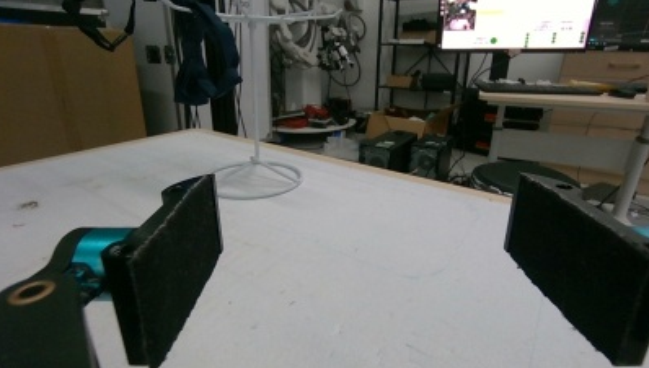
### At what distance from the camera does the surface at (424,39) appear, in cm? Digits only.
285

### Of the surface at (305,101) and the surface at (524,59), which has the smaller depth?
surface at (524,59)

### Depth to the surface at (211,18), please. I need it in cm. Digits only.
35

### Work out how far the surface at (480,145) is from the camera's viewpoint. I need it in cm. Digits only.
269

### How far from the camera would you say the surface at (415,284) is, in cm? Digits only.
28

### Give me the depth of the surface at (630,30). I need it in cm. Digits only.
137

